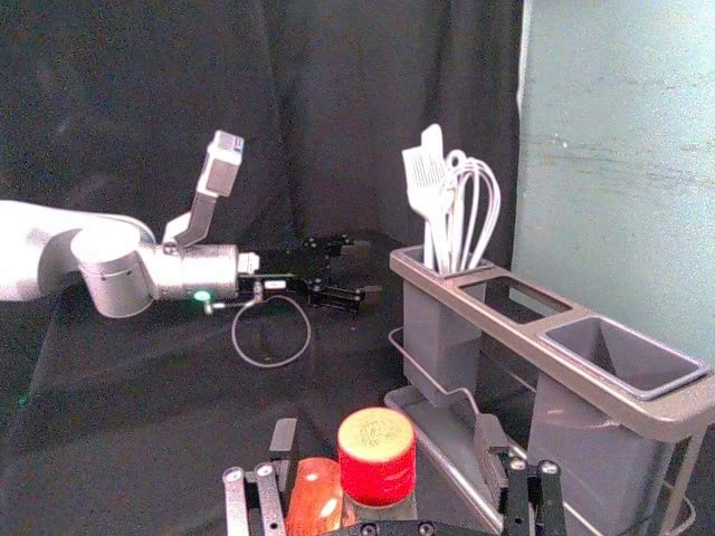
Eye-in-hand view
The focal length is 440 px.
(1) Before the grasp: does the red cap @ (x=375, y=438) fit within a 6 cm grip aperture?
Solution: Yes
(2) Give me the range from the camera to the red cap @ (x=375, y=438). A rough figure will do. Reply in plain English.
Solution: The camera is 16 cm from the red cap @ (x=375, y=438).
